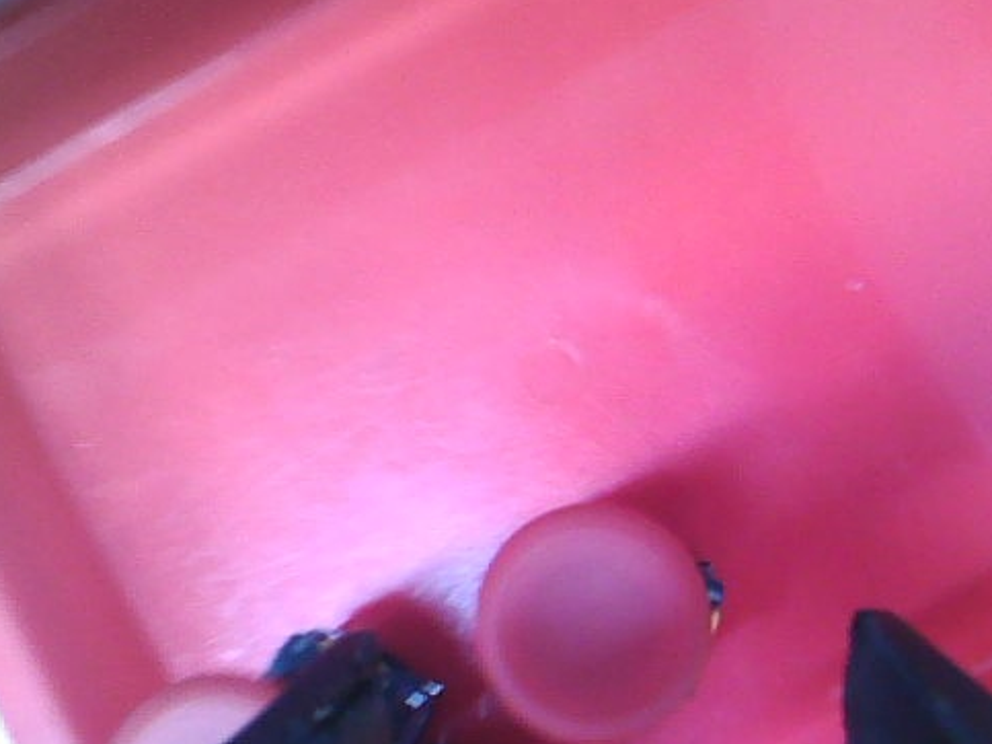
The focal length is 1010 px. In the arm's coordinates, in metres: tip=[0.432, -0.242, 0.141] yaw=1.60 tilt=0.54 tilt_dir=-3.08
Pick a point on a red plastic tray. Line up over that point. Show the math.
Red plastic tray: pixel (851, 264)
Spot straight below the gripper: (635, 679)
Error right in the picture ≈ 0.053 m
Error up in the picture ≈ 0.091 m
Picture right, in the arm's axes = (cos(yaw), sin(yaw)) = (cos(1.60), sin(1.60)) = (-0.029, 1.000)
Picture up, in the arm's axes = (-sin(yaw), cos(yaw)) = (-1.000, -0.029)
Move = error right * picture right + error up * picture up = 0.053 * (-0.029, 1.000) + 0.091 * (-1.000, -0.029) = (-0.093, 0.050) m
New position = tip + move = (0.432, -0.242) + (-0.093, 0.050) = (0.339, -0.192) m
Distance to move = sqrt((-0.093)^2 + 0.050^2) = 0.106 m
Lined up before the move (within 0.02 m)? 0.106 >= 0.02, so no
